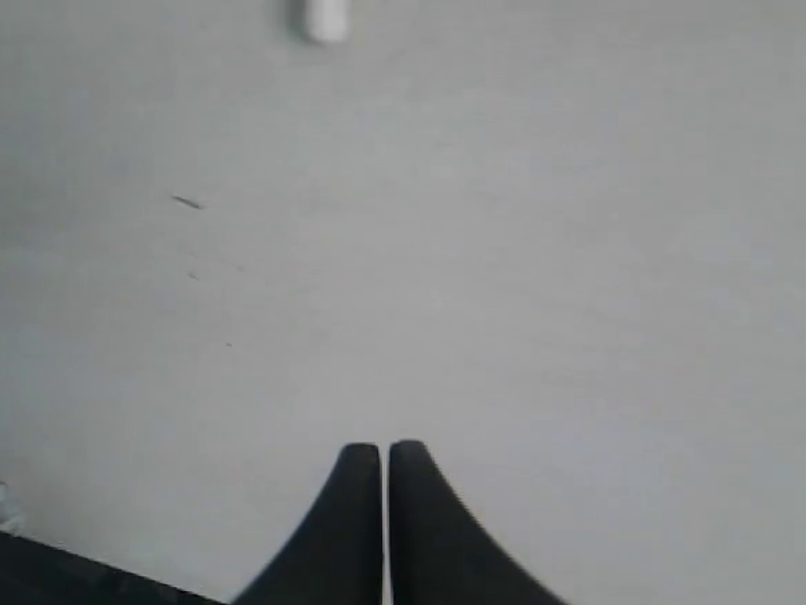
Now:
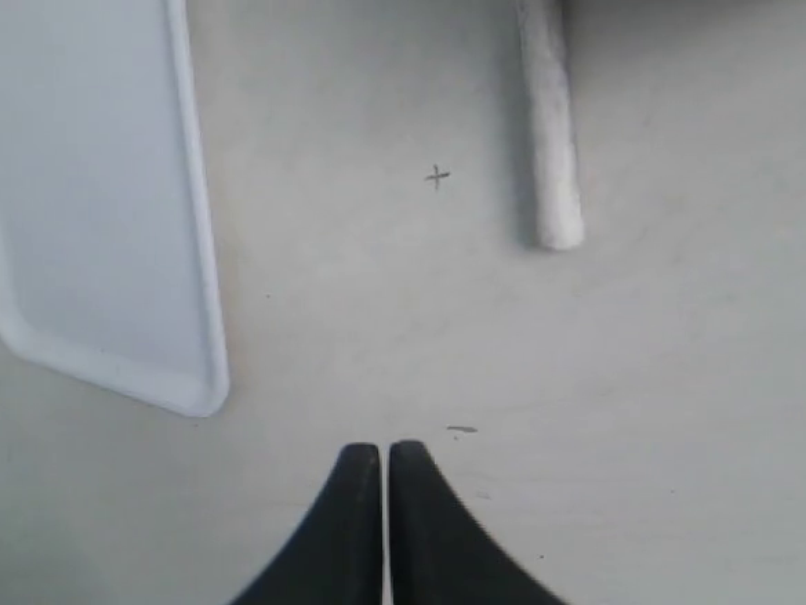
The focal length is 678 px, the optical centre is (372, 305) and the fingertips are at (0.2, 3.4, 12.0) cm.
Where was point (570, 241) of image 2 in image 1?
[331, 33]
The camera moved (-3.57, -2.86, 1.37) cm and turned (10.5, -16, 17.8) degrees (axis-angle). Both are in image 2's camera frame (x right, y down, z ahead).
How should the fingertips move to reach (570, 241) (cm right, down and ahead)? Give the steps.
Match in image 1: (331, 33)
Lens distortion: small
Without the rotation = (331, 33) rotated by (-10.5, 16, -17.8) degrees = (457, 162)
Disparity in x = 457 − 570 = -113 px
Pixels from centre = 457 − 372 = 85 px
Depth = (focal length × move right − pixels from centre × move ahead) ÷ disparity = (678 × (-3.57) − 85 × 1.37) ÷ (-113) = (-2420.46 − 116.45) ÷ (-113) = -2536.91 ÷ (-113) = 22.5 cm
Right of the camera = (x − centre x) × depth ÷ focal length = (570 − 372) × 22.5 ÷ 678 = 6.6 cm
Down from the camera = (y − centre y) × depth ÷ focal length = (241 − 305) × 22.5 ÷ 678 = -2.1 cm
From the fingertips = (right, down, depth) − fingertips = (6.6, -2.1, 22.5) − (0.2, 3.4, 12.0) = (6.4, -5.5, 10.5) cm
Is that point where the fingertips would close? no
